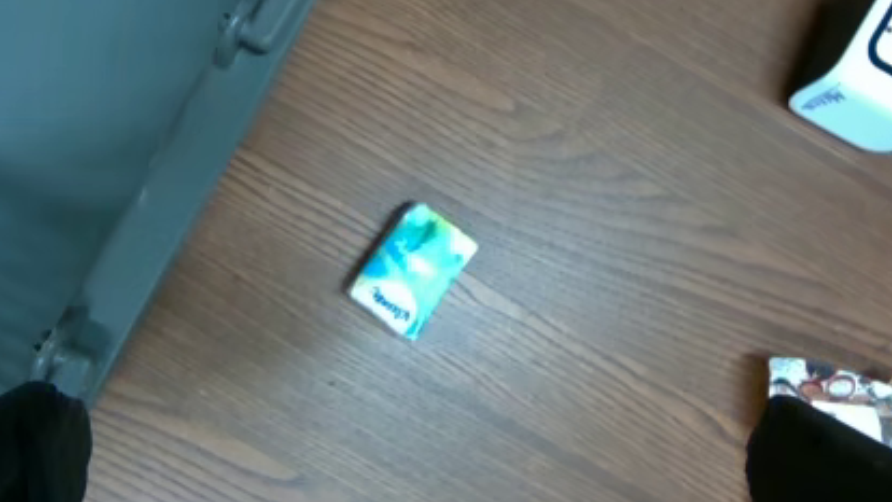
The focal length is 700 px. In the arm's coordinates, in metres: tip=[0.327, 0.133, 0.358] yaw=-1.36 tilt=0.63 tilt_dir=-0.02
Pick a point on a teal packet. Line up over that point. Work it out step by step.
Teal packet: at (419, 259)
Where the gripper would land: (313, 315)
Offset right in the image ~ 0.063 m
Offset up in the image ~ 0.036 m
Image right, in the arm's axes = (cos(yaw), sin(yaw)) = (cos(-1.36), sin(-1.36)) = (0.209, -0.978)
Image up, in the arm's axes = (-sin(yaw), cos(yaw)) = (0.978, 0.209)
Move = offset right * image right + offset up * image up = 0.063 * (0.209, -0.978) + 0.036 * (0.978, 0.209) = (0.048, -0.054) m
Goal = tip + move = (0.327, 0.133) + (0.048, -0.054) = (0.375, 0.079) m
Length of the move = sqrt(0.048**2 + (-0.054)**2) = 0.072 m
Lined up before the move (within 0.02 m)? 0.072 >= 0.02, so no
